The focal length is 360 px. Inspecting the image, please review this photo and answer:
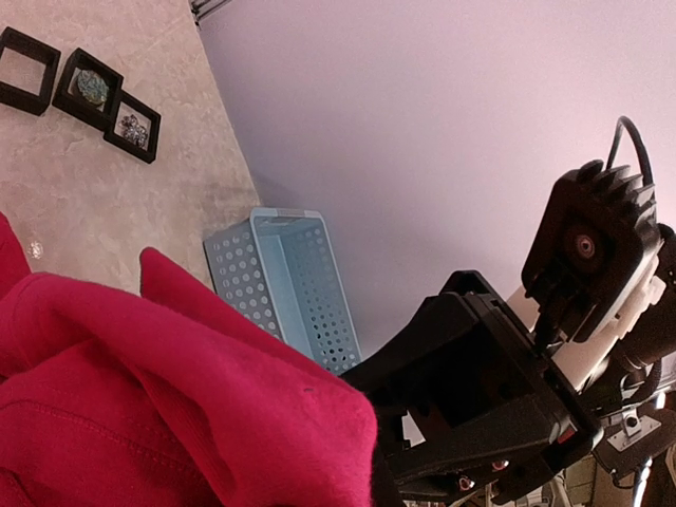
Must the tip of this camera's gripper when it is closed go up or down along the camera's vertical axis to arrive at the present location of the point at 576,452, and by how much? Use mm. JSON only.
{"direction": "down", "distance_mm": 26}

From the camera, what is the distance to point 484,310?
144mm

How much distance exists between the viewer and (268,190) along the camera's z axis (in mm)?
648

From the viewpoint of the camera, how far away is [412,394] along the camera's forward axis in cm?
14.8

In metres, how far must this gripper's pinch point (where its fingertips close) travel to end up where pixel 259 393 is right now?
0.04

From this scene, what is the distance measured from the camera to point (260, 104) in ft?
2.00

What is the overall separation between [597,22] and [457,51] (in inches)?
10.18

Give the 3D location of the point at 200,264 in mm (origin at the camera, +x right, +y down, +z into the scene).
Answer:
(-163, 17, 422)

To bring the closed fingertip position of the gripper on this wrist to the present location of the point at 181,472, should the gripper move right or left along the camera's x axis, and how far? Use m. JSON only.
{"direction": "left", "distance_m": 0.032}

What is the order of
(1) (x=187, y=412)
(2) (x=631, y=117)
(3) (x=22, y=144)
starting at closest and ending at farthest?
(1) (x=187, y=412) → (3) (x=22, y=144) → (2) (x=631, y=117)

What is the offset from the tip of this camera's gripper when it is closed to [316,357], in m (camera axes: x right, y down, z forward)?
(-0.035, 0.127, 0.511)

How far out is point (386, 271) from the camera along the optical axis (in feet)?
2.09

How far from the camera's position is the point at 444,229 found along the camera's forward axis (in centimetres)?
59.1

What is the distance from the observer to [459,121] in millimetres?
538

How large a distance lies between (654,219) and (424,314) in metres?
0.09

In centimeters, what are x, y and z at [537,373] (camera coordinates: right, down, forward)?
(7.7, 4.8, 12.3)

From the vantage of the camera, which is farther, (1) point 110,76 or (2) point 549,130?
(2) point 549,130

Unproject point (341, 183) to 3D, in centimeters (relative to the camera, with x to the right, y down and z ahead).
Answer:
(0.8, -11.2, 61.3)

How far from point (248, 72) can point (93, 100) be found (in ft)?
1.17

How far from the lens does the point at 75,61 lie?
272 millimetres

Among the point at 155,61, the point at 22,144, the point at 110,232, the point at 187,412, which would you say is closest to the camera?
the point at 187,412

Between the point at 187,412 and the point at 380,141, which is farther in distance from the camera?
the point at 380,141

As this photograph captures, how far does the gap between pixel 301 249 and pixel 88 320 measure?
52.6 centimetres

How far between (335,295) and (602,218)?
0.52 meters

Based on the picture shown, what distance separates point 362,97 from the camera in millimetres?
565

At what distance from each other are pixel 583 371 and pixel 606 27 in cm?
59.9
